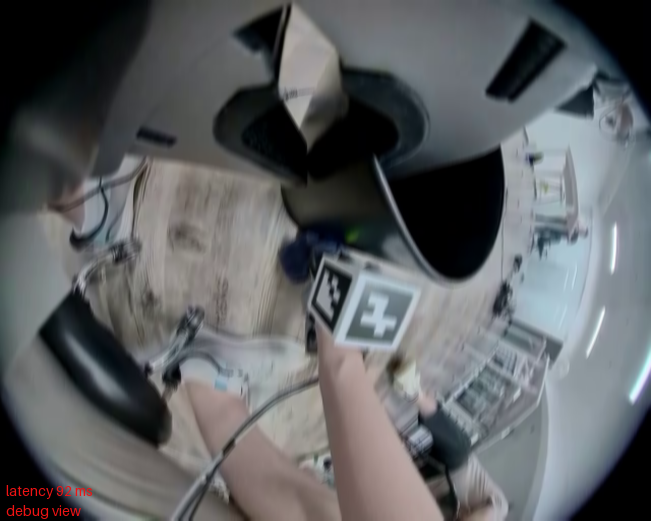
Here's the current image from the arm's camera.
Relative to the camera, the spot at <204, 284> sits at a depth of 25.6 centimeters.
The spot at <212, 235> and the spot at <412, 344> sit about 77.3 centimeters from each other.
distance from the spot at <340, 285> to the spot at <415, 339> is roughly 64.6 centimeters
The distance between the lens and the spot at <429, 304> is 52.7 centimeters.
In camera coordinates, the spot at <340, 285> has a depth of 12.8 centimeters.
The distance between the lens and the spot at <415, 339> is 55.3 centimeters.
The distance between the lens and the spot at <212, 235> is 24.3 centimeters.
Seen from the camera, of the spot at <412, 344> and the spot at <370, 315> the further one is the spot at <412, 344>.
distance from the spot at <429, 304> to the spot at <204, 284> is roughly 71.8 centimeters
